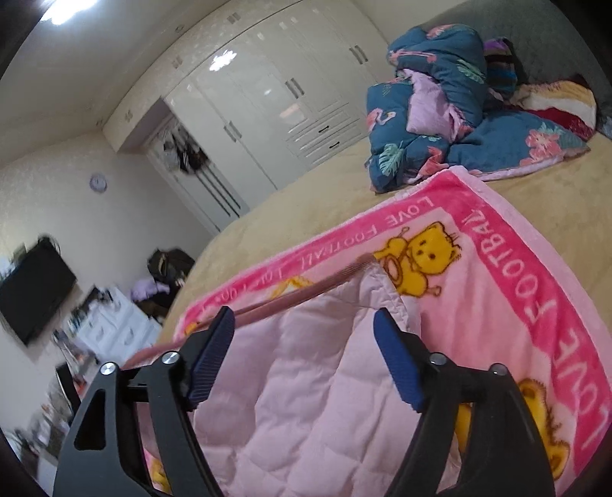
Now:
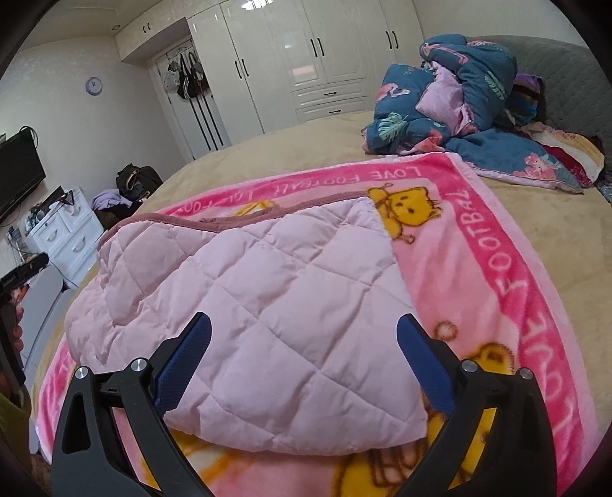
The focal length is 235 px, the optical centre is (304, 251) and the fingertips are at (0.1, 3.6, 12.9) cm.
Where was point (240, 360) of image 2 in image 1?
[303, 465]
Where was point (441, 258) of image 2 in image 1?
[468, 303]
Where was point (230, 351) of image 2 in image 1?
[294, 459]
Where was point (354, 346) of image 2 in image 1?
[384, 447]
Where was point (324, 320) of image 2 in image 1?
[355, 433]
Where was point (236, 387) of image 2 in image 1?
[304, 481]
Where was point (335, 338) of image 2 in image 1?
[366, 445]
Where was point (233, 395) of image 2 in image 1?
[303, 487]
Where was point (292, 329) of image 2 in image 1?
[334, 442]
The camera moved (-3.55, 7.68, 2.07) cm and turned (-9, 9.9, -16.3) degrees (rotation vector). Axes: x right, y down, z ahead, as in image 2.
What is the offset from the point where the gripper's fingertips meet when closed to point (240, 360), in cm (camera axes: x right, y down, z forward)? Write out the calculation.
In image 1: (303, 465)
Lens distortion: too large to triangulate
Depth ~ 16.3 cm
Right of the camera ~ -5.0 cm
Down from the camera ~ 8.5 cm
Offset = (right, down, depth) - fingertips = (-5.0, 8.5, 16.3) - (0.1, 3.6, 12.9) = (-5.1, 4.9, 3.4) cm
Between the fingers? no
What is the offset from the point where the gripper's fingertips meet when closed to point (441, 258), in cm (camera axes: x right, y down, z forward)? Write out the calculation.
In image 1: (468, 303)
Lens distortion: too large to triangulate
Depth ~ 29.5 cm
Right of the camera ~ 19.5 cm
Down from the camera ~ 1.0 cm
Offset = (right, down, depth) - fingertips = (19.5, 1.0, 29.5) - (0.1, 3.6, 12.9) = (19.4, -2.6, 16.6) cm
Between the fingers? no
